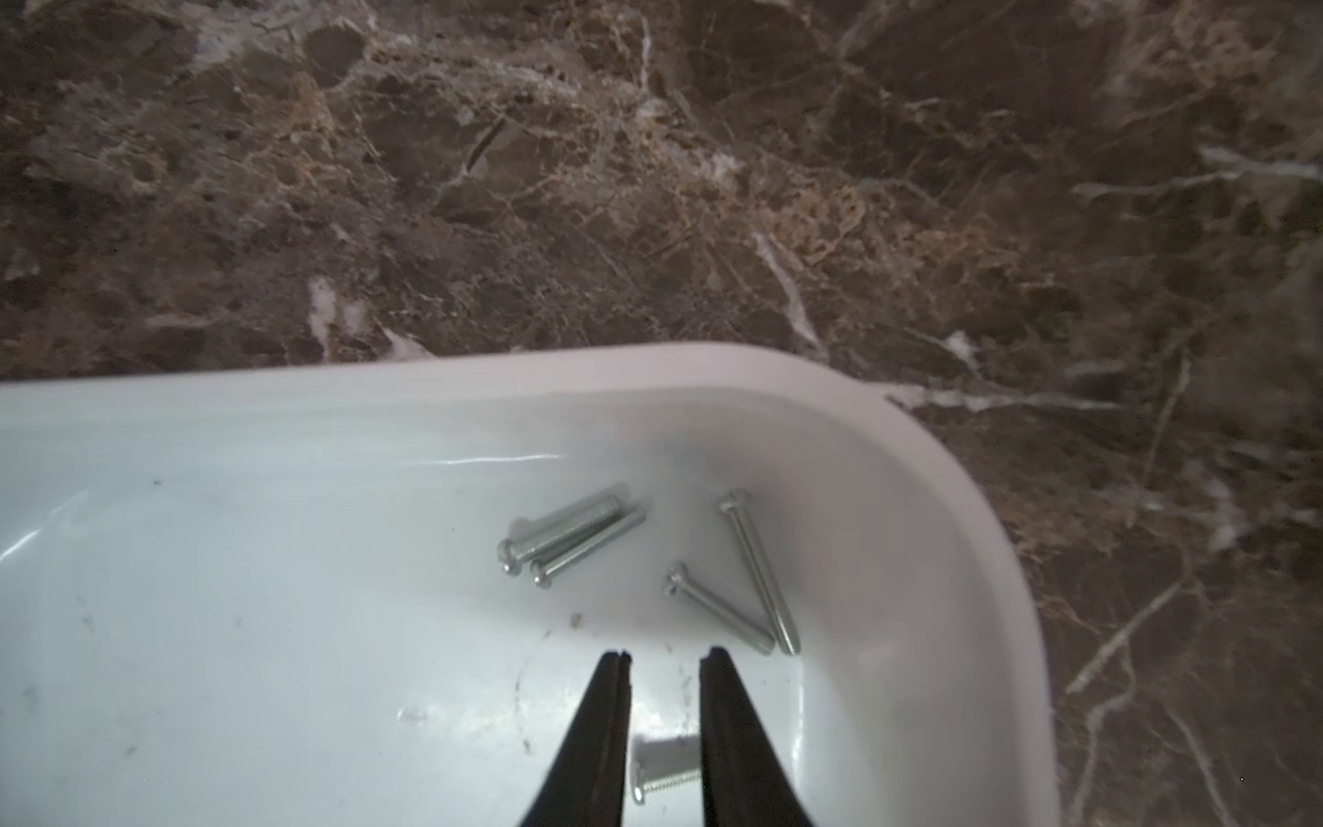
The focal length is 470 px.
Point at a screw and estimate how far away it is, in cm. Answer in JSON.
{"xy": [682, 587], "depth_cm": 12.9}
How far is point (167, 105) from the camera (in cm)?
13.1
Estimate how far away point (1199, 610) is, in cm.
13.2
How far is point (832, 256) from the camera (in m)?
0.13
